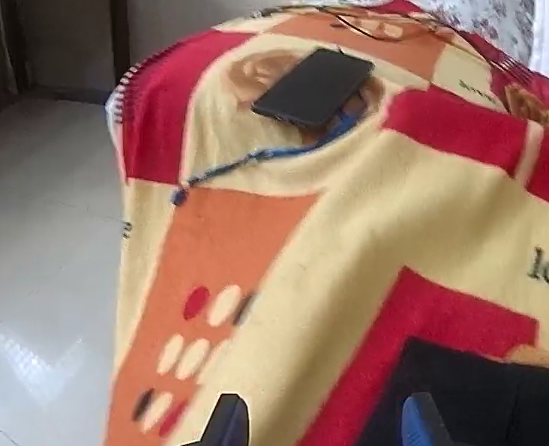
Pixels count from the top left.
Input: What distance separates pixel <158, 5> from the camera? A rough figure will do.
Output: about 156cm
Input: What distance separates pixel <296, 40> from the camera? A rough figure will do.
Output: about 61cm
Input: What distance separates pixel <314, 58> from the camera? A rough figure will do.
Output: about 51cm
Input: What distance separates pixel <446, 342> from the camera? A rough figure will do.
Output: about 21cm
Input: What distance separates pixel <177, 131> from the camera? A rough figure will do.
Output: about 50cm
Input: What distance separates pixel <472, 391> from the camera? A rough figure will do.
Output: about 16cm
